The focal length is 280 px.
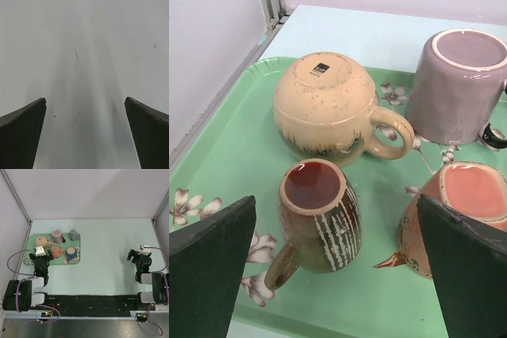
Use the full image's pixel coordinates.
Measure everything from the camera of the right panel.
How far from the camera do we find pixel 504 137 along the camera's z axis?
0.980ft

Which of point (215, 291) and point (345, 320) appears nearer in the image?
point (215, 291)

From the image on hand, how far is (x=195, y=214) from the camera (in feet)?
0.850

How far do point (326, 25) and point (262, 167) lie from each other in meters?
0.294

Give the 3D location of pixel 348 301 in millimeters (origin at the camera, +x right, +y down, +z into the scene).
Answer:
(8, 102, 211)

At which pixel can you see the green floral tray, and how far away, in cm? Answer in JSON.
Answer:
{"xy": [247, 134], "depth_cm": 31.5}

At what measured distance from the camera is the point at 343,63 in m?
0.238

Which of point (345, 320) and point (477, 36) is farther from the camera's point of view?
point (477, 36)

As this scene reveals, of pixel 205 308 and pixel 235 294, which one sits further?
pixel 235 294

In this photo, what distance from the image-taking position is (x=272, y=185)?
0.274 m

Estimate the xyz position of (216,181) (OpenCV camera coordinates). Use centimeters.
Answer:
(-12.3, 1.3, 27.9)

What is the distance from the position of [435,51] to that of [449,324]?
0.222 metres

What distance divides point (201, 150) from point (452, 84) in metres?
0.260

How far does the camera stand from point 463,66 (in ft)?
0.766

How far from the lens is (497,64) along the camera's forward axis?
0.764 feet

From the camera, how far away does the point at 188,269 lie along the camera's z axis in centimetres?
8.5

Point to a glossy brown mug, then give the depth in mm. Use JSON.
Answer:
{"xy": [320, 225], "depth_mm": 166}

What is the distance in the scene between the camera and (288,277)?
0.208m

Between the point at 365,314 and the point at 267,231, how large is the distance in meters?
0.107
